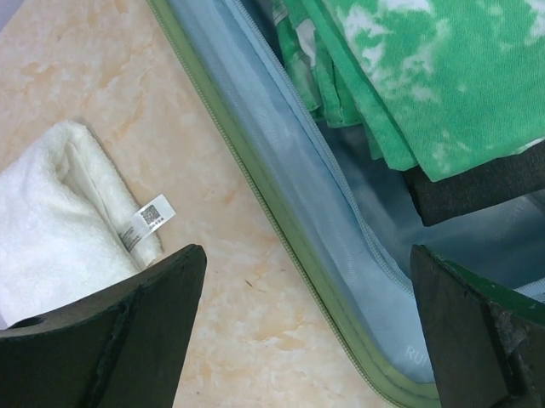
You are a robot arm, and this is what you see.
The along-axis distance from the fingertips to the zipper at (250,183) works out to 5.6 centimetres.
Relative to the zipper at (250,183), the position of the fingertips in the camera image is lower.
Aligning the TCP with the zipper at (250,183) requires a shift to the left.
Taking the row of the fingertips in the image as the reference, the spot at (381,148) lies above it.
